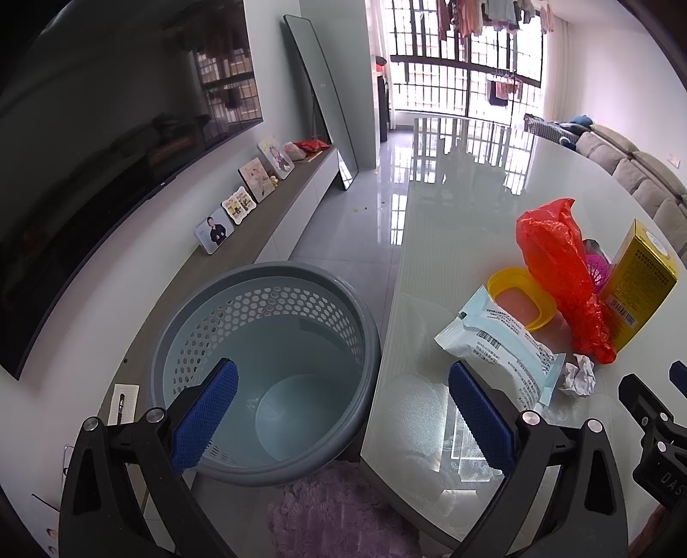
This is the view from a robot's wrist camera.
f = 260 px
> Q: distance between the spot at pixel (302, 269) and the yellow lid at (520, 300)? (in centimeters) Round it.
25 cm
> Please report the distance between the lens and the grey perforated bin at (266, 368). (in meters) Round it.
0.42 m
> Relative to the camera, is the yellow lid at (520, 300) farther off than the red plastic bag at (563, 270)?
yes
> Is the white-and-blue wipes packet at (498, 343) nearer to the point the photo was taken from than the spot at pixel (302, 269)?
yes
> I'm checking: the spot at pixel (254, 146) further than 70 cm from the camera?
yes
